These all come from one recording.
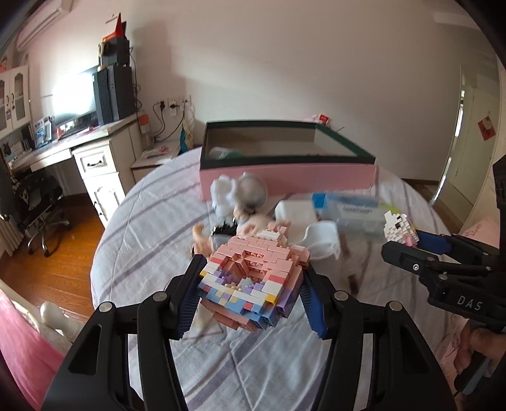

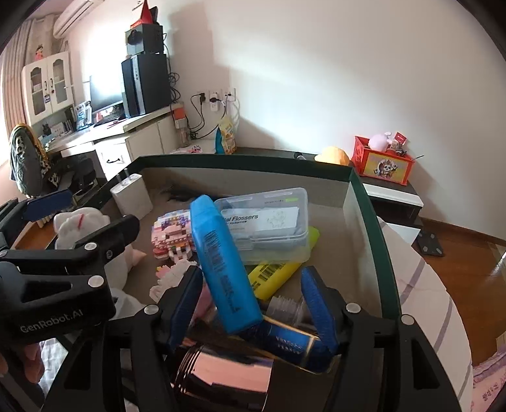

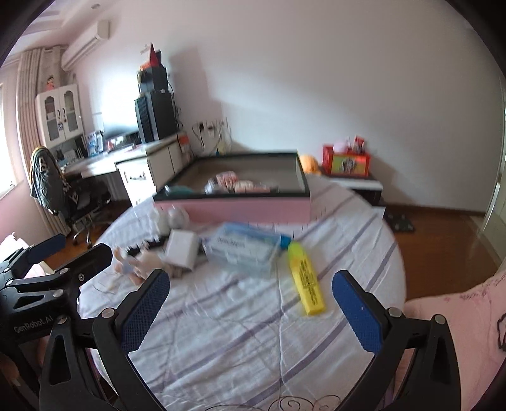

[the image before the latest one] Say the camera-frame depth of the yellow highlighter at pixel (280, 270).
About 144 millimeters.
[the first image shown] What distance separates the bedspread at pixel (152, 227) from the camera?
About 207 millimeters.
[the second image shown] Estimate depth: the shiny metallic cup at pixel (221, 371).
About 67 millimeters.
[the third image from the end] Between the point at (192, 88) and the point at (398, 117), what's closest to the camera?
The point at (192, 88).
